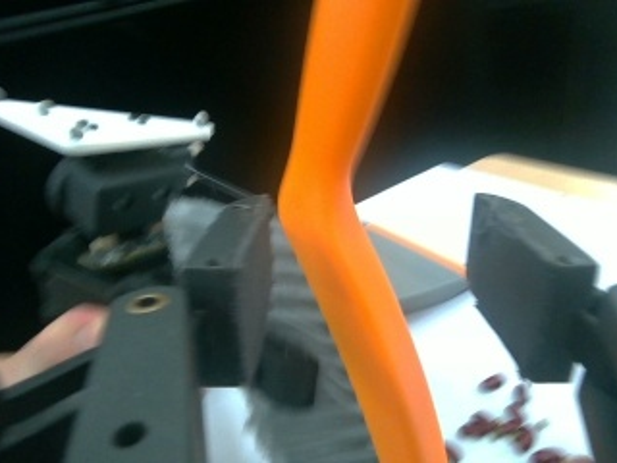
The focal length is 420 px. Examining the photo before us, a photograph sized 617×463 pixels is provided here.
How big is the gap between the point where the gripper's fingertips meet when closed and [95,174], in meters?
0.126

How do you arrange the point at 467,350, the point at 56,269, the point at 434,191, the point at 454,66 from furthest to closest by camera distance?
the point at 454,66, the point at 434,191, the point at 467,350, the point at 56,269

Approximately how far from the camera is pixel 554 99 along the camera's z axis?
1332mm

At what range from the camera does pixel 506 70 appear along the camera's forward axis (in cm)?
130.1

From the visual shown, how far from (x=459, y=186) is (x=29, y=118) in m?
0.483

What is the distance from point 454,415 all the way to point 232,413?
158mm

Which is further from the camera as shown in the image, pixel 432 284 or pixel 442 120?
pixel 442 120

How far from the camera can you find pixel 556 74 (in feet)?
4.269

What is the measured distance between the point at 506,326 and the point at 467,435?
0.681 ft

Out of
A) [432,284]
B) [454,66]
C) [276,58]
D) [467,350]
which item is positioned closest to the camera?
[467,350]

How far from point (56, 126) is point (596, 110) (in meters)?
1.615

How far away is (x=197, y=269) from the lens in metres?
0.074

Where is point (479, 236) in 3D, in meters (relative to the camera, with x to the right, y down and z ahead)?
(0.040, 0.001, 0.094)

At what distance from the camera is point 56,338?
0.498ft

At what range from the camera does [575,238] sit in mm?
391

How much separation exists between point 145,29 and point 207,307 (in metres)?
0.932

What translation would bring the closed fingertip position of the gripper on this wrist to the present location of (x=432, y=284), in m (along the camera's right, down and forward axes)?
(0.098, 0.043, 0.270)

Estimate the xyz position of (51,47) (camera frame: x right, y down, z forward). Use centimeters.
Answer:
(-46.6, -33.5, 79.5)

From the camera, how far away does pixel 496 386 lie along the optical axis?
0.276 metres

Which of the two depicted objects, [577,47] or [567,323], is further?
[577,47]

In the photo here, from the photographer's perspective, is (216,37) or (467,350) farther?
(216,37)

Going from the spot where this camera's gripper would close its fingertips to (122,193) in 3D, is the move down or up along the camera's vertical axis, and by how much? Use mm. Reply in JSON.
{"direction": "up", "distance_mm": 22}

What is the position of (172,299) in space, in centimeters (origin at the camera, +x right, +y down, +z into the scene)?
(-2.2, 1.1, 7.1)

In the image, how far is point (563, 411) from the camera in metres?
0.247

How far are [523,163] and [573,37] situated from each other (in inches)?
38.91

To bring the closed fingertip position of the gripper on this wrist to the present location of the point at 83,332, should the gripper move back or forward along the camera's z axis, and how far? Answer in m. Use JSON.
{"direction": "forward", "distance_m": 0.042}

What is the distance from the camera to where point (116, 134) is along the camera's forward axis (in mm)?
185
